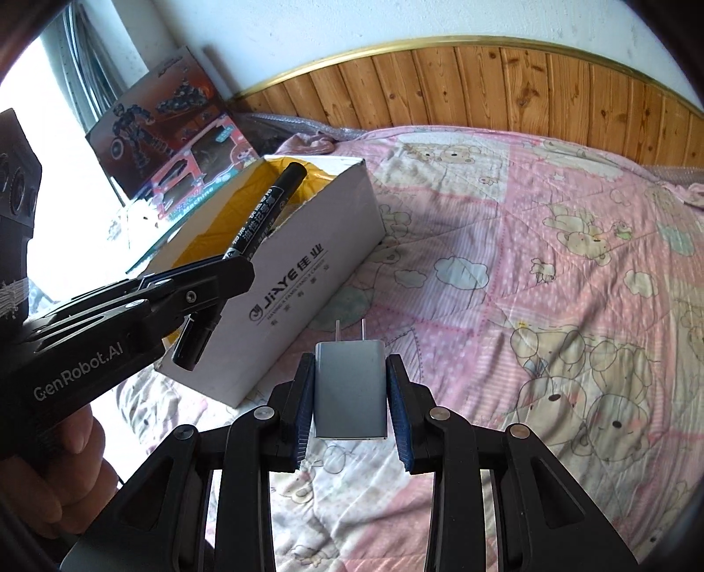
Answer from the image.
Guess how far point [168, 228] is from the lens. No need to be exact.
approximately 56cm
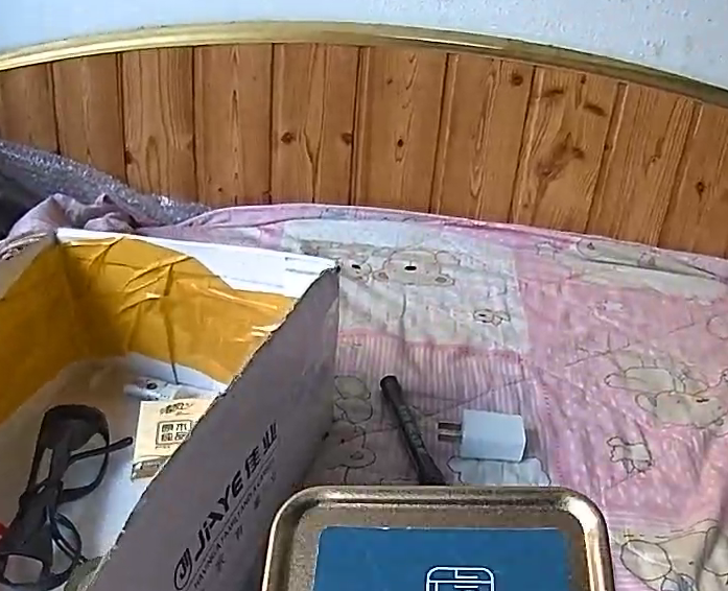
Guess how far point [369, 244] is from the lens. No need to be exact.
approximately 68cm
